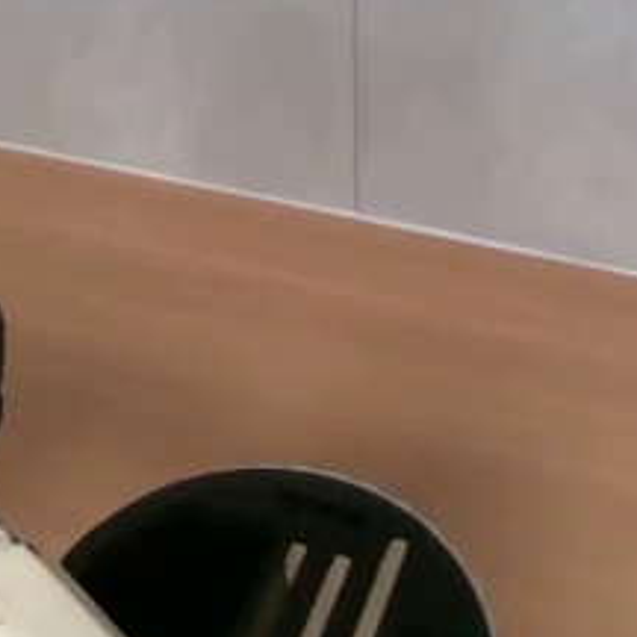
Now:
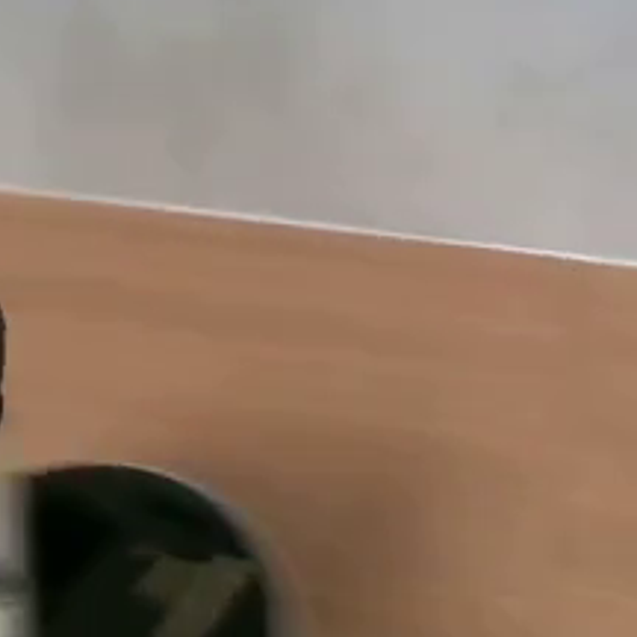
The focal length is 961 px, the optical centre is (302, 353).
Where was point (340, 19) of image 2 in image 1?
[550, 31]
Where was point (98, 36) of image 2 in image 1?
[286, 32]
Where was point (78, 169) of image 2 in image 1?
[246, 165]
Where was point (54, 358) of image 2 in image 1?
[211, 359]
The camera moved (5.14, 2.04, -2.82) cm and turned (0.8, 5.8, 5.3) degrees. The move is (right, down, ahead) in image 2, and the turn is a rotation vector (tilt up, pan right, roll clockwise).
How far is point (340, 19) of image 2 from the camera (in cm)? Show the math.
Match in image 1: (550, 31)
Lens distortion: small
Corrected for the turn = (550, 31) rotated by (-0.8, -5.8, -5.3) degrees = (419, 35)
Shift in x = 419 - 340 = 79 px
Pixels from centre = 419 - 302 = 117 px
Depth = (focal length * move right - pixels from centre * move ahead) / shift = (961 * 5.14 - 117 * (-2.82)) / 79 = (4939.54 - (-329.94)) / 79 = 5269.48 / 79 = 66.7 cm
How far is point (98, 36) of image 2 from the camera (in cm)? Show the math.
Match in image 1: (286, 32)
Lens distortion: small
Corrected for the turn = (286, 32) rotated by (-0.8, -5.8, -5.3) degrees = (159, 52)
Shift in x = 159 - 98 = 61 px
Pixels from centre = 159 - 302 = -143 px
Depth = (focal length * move right - pixels from centre * move ahead) / shift = (961 * 5.14 - (-143) * (-2.82)) / 61 = (4939.54 - 403.26) / 61 = 4536.28 / 61 = 74.4 cm
